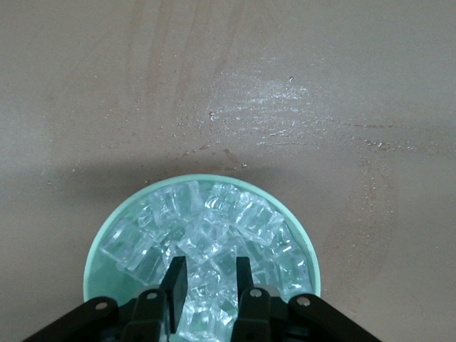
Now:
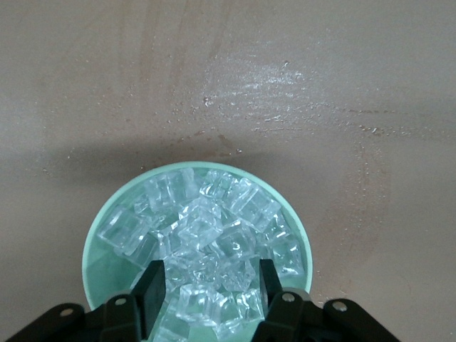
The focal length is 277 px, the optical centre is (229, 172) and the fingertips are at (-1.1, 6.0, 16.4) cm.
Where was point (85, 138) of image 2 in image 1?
[91, 151]
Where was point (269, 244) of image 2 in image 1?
[275, 259]
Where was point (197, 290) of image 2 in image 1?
[201, 308]
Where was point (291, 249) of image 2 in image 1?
[298, 264]
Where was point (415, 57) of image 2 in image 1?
[419, 73]
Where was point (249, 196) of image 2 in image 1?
[254, 209]
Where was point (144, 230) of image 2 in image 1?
[147, 244]
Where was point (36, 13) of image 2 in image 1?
[49, 31]
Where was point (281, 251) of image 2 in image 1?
[288, 266]
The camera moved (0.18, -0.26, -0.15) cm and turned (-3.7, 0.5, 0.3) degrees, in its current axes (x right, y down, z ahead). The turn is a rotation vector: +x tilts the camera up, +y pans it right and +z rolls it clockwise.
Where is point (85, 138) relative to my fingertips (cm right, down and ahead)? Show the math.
Match in image 1: (91, 151)
Lens distortion: small
With the camera's turn undone = (91, 151) rotated by (3.7, -0.5, -0.3) degrees = (87, 134)
Disparity in y = 134 - 138 = -4 px, too small to triangulate
Depth by eye ≈ 19.8 cm
Right of the camera = (x - centre x) · depth / focal length = (85 - 229) · 19.8 / 277 = -10.3 cm
Down from the camera = (y - centre y) · depth / focal length = (138 - 172) · 19.8 / 277 = -2.4 cm
From the fingertips = (right, down, depth) - fingertips = (-10.3, -2.4, 19.8) - (-1.1, 6.0, 16.4) = (-9.2, -8.4, 3.4) cm
Between the fingers? no
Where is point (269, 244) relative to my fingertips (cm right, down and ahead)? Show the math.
Match in image 1: (275, 259)
Lens distortion: small
With the camera's turn undone = (275, 259) rotated by (3.7, -0.5, -0.3) degrees = (272, 239)
Disparity in y = 239 - 244 = -5 px, too small to triangulate
Depth by eye ≈ 17.1 cm
Right of the camera = (x - centre x) · depth / focal length = (269 - 229) · 17.1 / 277 = 2.5 cm
Down from the camera = (y - centre y) · depth / focal length = (244 - 172) · 17.1 / 277 = 4.4 cm
From the fingertips = (right, down, depth) - fingertips = (2.5, 4.4, 17.1) - (-1.1, 6.0, 16.4) = (3.6, -1.6, 0.7) cm
Between the fingers? maybe
